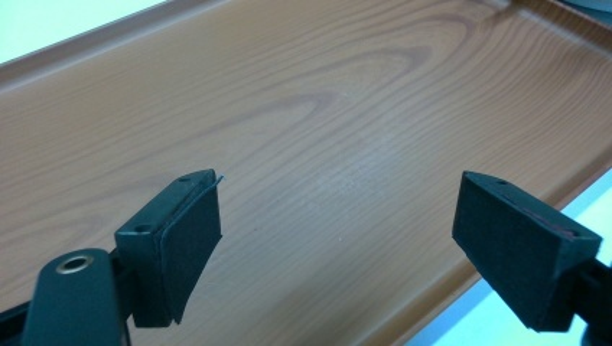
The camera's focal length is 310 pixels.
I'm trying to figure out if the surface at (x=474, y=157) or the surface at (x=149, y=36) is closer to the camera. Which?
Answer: surface at (x=474, y=157)
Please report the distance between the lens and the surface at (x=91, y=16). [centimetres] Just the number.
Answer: 25.0
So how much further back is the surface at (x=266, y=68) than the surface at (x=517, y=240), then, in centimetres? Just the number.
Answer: 13.6
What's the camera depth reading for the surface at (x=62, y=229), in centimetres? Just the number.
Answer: 15.5
